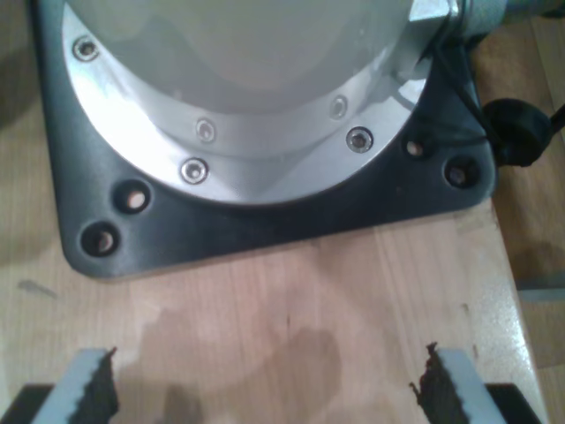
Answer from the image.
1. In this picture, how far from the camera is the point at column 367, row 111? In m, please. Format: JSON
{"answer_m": 0.174}
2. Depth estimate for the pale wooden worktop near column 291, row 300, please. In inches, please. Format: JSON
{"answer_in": 7.1}
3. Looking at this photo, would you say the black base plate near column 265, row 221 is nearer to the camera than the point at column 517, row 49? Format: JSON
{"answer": true}
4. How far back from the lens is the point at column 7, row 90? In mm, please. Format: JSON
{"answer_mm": 191}
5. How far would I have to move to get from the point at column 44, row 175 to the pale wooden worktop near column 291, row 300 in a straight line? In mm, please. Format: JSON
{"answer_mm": 95}
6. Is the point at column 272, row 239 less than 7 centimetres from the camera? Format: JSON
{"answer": false}
